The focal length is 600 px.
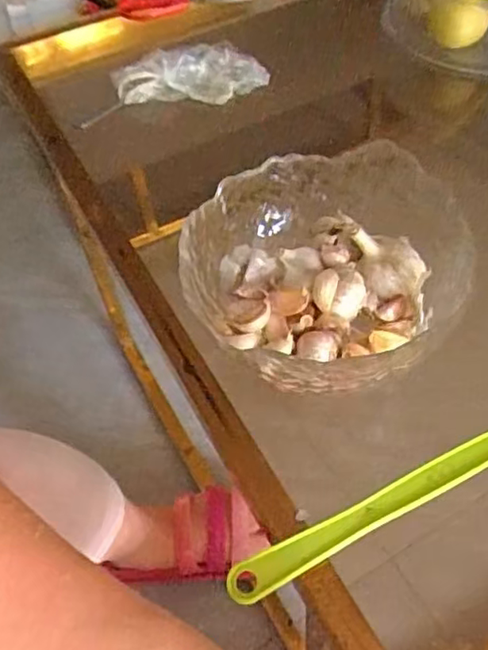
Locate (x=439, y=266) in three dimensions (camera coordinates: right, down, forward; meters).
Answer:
(0.139, -0.042, 0.424)

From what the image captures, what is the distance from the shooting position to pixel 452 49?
0.631 metres

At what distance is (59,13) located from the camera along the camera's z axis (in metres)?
0.885

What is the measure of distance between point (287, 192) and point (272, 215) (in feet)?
0.069

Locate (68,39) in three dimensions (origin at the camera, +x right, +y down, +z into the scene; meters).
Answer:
(-0.221, -0.363, 0.782)

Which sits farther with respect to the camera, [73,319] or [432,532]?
[73,319]

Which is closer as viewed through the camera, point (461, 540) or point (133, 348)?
point (461, 540)

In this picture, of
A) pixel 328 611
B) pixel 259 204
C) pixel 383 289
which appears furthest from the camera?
pixel 259 204

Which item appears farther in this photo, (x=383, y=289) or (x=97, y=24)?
(x=97, y=24)

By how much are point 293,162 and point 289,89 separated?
2.078 ft

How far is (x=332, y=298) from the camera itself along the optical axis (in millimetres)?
392

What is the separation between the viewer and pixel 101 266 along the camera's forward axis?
781 mm

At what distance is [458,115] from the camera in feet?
2.277

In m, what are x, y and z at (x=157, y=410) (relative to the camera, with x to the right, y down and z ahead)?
(-0.122, 0.122, 0.869)

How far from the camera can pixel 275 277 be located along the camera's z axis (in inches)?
16.43

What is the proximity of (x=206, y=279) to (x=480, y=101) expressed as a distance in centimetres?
43.3

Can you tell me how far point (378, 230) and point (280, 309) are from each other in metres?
0.133

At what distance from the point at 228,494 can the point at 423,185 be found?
1.502ft

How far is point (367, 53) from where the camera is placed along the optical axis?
93.1 cm

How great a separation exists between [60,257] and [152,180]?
8.55 inches

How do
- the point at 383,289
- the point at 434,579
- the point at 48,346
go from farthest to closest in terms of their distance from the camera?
the point at 48,346 > the point at 434,579 > the point at 383,289

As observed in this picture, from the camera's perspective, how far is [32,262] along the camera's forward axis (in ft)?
3.657

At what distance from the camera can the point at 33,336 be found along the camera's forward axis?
3.375ft
